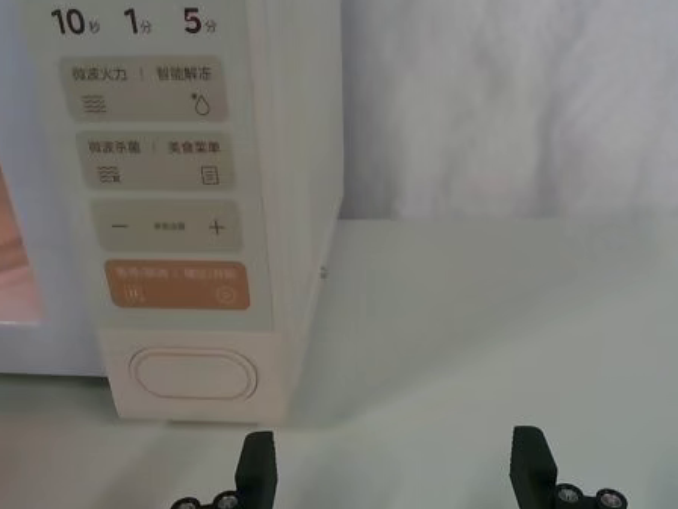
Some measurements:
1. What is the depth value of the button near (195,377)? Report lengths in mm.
269
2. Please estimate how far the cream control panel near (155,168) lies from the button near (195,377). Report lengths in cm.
9.8
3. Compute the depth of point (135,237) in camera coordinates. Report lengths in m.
0.238
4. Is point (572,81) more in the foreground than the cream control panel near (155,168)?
no
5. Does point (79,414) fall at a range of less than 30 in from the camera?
yes
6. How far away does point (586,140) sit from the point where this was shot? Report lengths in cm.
55.5
